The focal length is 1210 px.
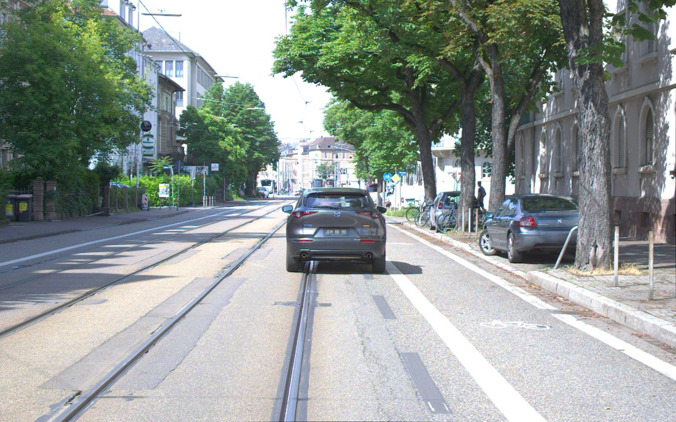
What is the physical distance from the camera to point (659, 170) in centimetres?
3205

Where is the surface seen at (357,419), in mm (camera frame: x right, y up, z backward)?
(143, -1418, -8089)

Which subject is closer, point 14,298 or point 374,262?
point 14,298

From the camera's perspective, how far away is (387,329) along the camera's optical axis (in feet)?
43.7

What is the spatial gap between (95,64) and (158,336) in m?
41.2

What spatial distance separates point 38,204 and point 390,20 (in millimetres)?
18091

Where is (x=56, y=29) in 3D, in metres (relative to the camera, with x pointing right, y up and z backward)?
(-13.17, 8.34, -56.98)

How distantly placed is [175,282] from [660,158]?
59.8ft

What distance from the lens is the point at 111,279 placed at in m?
19.7

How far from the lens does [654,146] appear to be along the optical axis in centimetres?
3306

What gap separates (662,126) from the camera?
32514 mm

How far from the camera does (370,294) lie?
58.1ft

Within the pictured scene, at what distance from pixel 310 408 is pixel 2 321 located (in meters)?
6.41

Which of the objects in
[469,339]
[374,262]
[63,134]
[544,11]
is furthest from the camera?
[63,134]

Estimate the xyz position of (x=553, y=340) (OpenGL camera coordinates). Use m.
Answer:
(2.32, -1.42, -12.86)

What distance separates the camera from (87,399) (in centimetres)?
889

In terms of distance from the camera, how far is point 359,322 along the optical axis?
13955 millimetres

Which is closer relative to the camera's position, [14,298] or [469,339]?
[469,339]

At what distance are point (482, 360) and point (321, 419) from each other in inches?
131

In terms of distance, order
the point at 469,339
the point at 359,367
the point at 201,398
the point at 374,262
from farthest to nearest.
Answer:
1. the point at 374,262
2. the point at 469,339
3. the point at 359,367
4. the point at 201,398

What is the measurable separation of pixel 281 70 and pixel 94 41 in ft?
27.6

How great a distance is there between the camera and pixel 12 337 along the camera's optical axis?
40.9 ft
